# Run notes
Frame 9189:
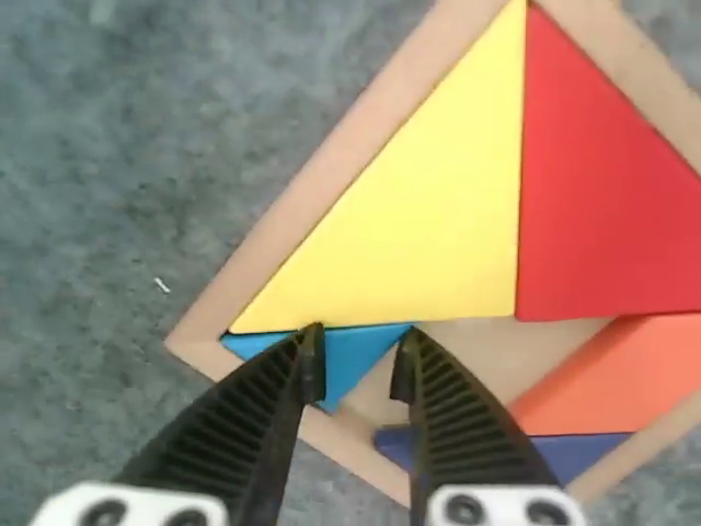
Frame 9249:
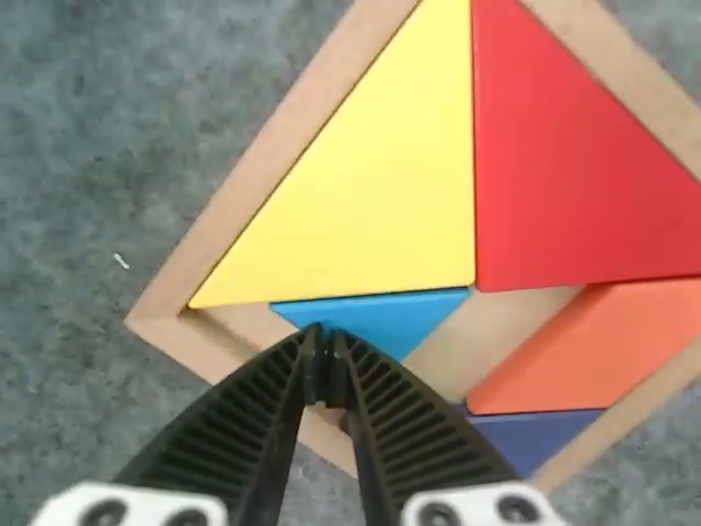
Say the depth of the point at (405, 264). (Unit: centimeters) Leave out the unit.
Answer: 12.1
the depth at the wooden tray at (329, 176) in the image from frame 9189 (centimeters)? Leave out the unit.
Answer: 11.4
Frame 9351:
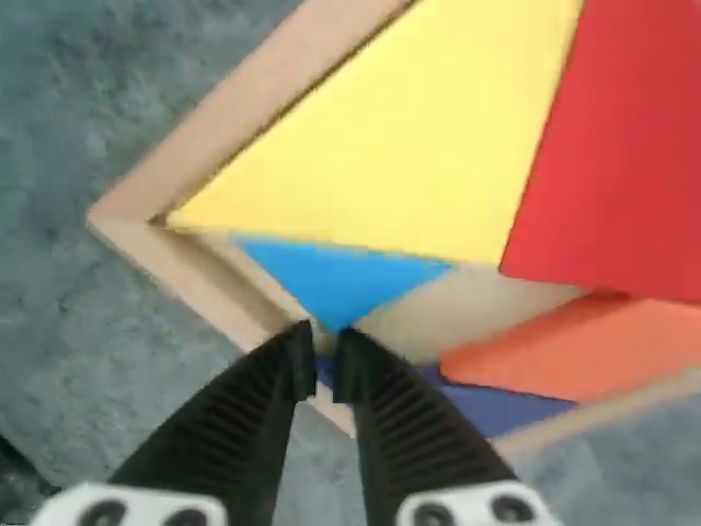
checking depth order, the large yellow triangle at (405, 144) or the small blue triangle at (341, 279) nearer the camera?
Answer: large yellow triangle
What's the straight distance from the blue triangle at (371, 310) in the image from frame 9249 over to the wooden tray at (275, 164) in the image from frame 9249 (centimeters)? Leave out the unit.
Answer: 4.4
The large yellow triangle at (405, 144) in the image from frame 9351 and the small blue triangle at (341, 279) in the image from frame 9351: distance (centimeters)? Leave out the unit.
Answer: 3.8
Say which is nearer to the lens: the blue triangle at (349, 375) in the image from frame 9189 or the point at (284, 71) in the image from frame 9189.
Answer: point at (284, 71) in the image from frame 9189
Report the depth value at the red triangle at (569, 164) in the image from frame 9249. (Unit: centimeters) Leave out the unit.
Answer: 11.2
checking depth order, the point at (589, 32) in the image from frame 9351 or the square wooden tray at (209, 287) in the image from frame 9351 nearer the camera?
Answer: point at (589, 32) in the image from frame 9351
